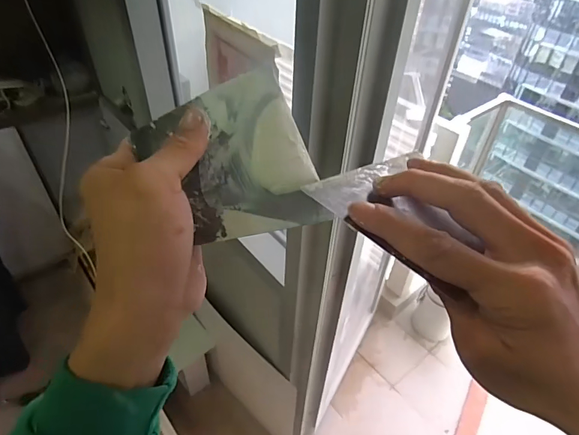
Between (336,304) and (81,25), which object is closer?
(336,304)

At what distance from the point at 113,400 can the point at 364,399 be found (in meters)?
1.990

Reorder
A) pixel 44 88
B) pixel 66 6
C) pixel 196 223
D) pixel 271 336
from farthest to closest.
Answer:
pixel 44 88, pixel 66 6, pixel 271 336, pixel 196 223

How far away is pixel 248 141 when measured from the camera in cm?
24.7

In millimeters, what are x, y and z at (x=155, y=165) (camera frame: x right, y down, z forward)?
(-68, -26, 200)

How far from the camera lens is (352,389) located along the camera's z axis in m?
1.984

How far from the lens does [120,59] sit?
1.306m

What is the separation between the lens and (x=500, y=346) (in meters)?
0.186

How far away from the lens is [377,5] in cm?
61.8

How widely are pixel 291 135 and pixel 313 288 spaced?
0.733 m

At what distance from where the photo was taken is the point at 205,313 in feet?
5.579

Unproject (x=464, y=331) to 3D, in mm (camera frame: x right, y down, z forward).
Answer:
(89, 57, 200)

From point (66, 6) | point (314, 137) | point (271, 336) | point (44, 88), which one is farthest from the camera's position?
point (44, 88)

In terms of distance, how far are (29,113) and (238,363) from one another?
131.3 centimetres

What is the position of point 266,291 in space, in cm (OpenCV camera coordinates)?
(-6.3, 20.3, 109.4)

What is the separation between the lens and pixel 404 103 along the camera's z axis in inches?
65.00

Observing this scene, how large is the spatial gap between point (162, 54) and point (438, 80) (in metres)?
0.858

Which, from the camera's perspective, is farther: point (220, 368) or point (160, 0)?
point (220, 368)

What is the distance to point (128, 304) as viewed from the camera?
19.6 cm

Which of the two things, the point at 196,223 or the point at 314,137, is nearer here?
the point at 196,223

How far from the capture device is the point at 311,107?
631mm

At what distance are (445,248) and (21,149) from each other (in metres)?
1.831

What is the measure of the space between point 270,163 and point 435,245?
0.108 meters
